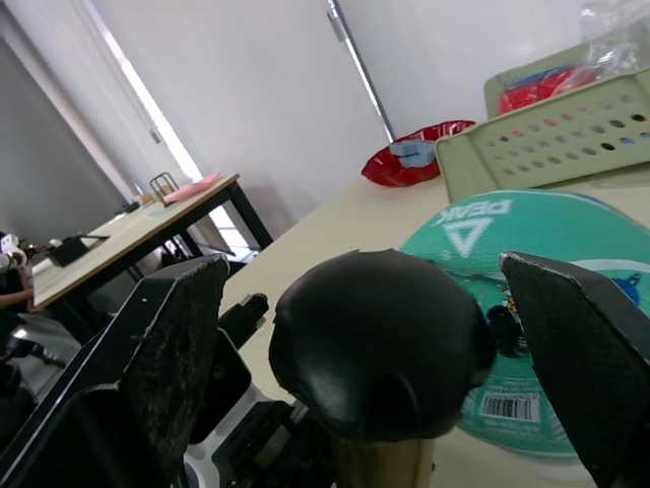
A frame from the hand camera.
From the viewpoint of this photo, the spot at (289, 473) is 7.0 in away.
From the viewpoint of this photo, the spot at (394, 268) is 3.4 in away.
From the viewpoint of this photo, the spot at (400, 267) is 3.4 in away.
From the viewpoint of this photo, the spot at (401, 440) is 2.6 in away.
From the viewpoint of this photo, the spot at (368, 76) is 39.5 in away.
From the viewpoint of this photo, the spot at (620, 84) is 15.9 in away.
